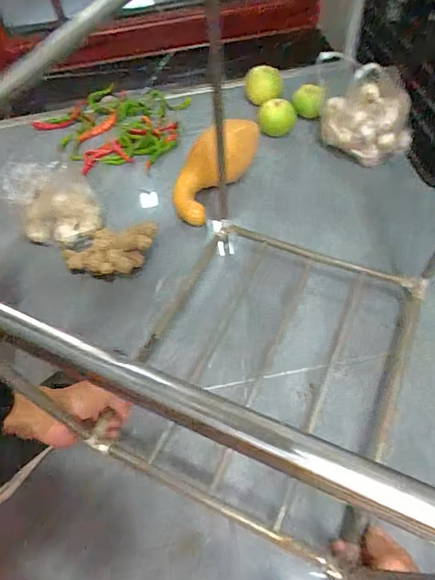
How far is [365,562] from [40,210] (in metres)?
0.737

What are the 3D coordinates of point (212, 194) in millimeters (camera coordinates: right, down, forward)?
(-12, -206, 873)

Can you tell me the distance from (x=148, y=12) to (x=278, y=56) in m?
0.392

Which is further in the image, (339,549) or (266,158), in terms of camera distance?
(266,158)

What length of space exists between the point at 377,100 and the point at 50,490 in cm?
91.3

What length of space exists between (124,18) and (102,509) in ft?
3.795

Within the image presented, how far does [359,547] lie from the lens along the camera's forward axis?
0.438 metres

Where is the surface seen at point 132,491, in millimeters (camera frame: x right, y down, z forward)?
(-117, 278, 560)

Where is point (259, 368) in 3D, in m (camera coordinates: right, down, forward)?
(0.065, 0.121, 0.627)

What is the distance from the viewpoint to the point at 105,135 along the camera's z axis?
98.3 cm

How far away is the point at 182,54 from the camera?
4.121ft

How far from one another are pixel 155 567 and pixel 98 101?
1039 millimetres

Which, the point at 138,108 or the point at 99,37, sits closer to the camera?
the point at 138,108

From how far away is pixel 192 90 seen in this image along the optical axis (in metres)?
1.101

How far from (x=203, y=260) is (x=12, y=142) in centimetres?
63.8

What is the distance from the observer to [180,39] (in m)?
1.185

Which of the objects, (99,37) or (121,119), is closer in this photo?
(121,119)

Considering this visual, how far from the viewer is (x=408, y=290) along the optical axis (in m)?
0.629

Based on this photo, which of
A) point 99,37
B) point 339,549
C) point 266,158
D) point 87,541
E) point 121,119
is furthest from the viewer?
point 99,37

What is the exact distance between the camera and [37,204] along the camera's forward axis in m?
0.761

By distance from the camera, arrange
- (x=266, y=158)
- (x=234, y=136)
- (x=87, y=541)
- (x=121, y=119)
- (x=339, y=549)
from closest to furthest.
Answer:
(x=339, y=549) → (x=87, y=541) → (x=234, y=136) → (x=266, y=158) → (x=121, y=119)

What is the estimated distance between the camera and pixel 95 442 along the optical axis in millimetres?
523

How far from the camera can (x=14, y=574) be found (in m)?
0.520
